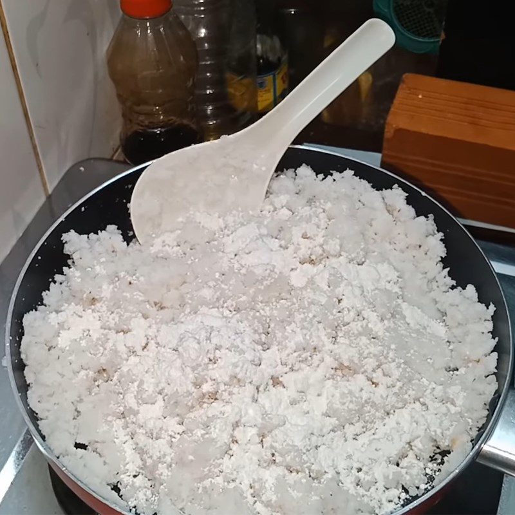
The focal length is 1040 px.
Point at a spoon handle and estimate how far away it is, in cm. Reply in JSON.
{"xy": [324, 85], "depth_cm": 59.5}
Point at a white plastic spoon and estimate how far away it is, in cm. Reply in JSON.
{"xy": [248, 148], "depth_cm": 60.2}
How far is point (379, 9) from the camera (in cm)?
75.2
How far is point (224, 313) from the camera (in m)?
0.55
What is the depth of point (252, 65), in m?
0.70
